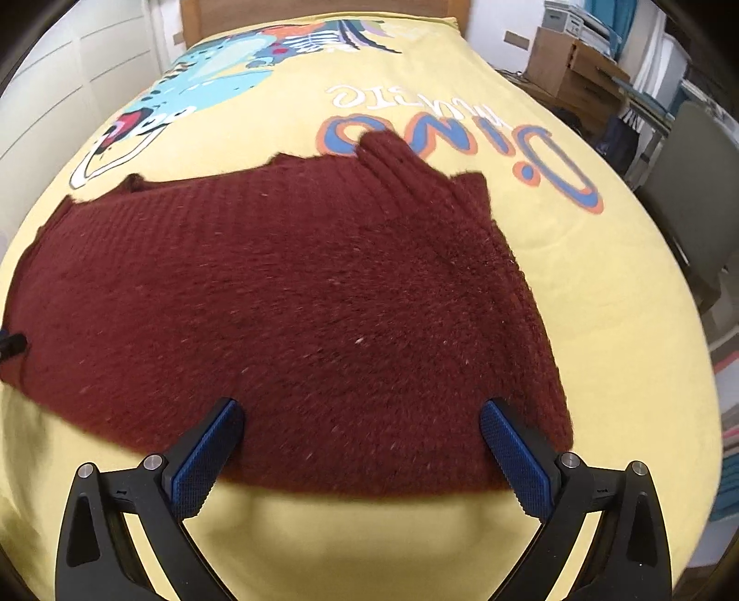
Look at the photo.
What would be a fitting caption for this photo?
Robot gripper facing a dark red knit on a bed

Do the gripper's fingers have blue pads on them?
Yes, both gripper fingers have blue pads.

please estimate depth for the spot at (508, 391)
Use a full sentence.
The distance from the camera to the spot at (508, 391) is 4.7in.

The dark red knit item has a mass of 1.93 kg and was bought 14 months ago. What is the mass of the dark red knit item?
1.93 kg

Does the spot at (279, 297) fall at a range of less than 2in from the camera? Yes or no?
no

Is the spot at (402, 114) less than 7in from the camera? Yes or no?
no

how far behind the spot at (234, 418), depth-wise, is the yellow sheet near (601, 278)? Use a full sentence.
The depth of the yellow sheet near (601, 278) minus the depth of the spot at (234, 418) comes out to 3.2in.

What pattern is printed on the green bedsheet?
The bedsheet is yellow, not green, and it has a colorful cartoon figure and lettering on it.

